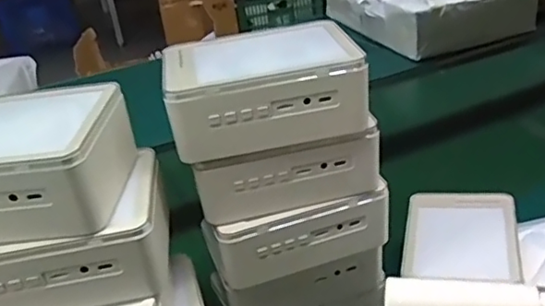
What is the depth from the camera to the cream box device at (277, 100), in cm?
43.7
